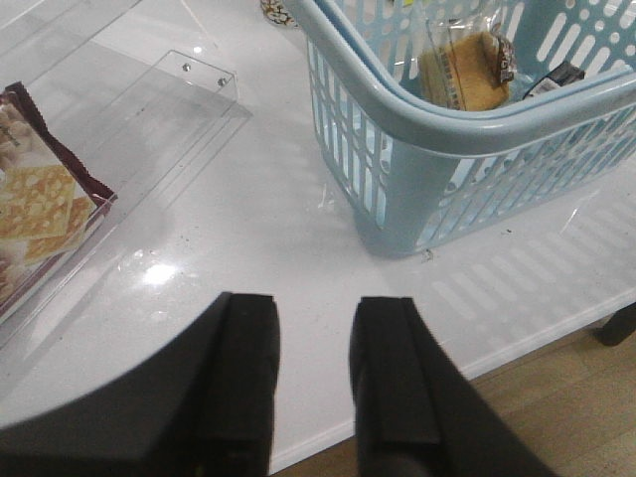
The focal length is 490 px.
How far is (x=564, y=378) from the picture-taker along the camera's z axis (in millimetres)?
1049

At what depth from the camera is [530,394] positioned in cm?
103.0

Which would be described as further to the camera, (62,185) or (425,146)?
(62,185)

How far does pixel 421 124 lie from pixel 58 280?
1.014 ft

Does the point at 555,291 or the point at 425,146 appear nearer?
the point at 425,146

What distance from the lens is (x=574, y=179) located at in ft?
1.38

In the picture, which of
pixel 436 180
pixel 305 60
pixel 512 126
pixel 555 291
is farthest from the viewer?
pixel 305 60

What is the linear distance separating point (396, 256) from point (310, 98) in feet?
0.67

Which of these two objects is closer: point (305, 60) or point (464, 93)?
point (464, 93)

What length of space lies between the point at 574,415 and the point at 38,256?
1.04m

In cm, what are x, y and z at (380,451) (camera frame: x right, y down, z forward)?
(0.9, 3.4, 7.2)

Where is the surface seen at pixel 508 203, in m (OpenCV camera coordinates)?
(0.155, -0.011, 0.400)

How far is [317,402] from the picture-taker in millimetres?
340

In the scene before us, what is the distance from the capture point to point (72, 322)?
37.0cm

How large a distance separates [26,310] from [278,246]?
0.644 ft

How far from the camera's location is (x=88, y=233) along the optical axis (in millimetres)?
399

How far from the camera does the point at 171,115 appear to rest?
1.630 ft

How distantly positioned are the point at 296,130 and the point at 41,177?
0.756 feet

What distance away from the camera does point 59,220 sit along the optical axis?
0.37 metres

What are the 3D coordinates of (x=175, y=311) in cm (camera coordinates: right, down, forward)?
(-11.0, 7.3, 37.6)

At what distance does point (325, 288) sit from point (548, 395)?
0.86 meters

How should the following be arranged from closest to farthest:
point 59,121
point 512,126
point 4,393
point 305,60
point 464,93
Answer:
1. point 512,126
2. point 4,393
3. point 464,93
4. point 59,121
5. point 305,60

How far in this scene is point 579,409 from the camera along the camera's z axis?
101.2 centimetres
